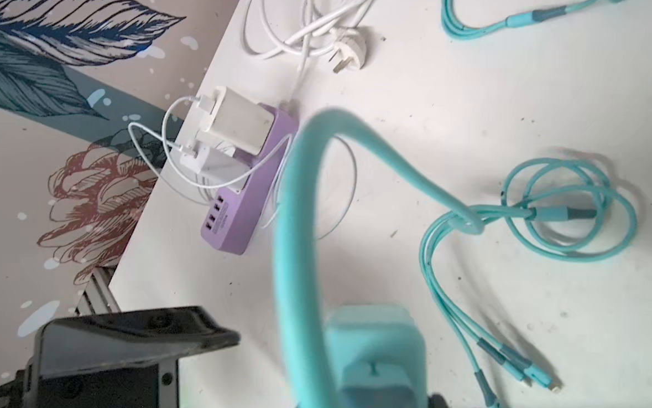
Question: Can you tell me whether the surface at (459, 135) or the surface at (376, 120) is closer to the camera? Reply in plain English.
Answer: the surface at (459, 135)

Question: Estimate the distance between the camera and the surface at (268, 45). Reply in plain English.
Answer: 51.5 centimeters, roughly.

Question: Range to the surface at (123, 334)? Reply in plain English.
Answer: It's roughly 16.0 centimeters from the lens.

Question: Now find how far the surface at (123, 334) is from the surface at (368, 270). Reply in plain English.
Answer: ~20.0 centimeters

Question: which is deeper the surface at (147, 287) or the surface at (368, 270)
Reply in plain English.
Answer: The surface at (147, 287) is the farther one.

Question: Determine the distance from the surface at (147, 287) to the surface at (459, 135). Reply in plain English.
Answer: Around 46.7 centimeters, point to point.

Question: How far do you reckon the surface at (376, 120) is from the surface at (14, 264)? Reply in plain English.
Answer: About 58.4 centimeters apart.

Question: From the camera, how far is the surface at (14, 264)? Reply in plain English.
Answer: Somewhere near 61.1 centimeters.

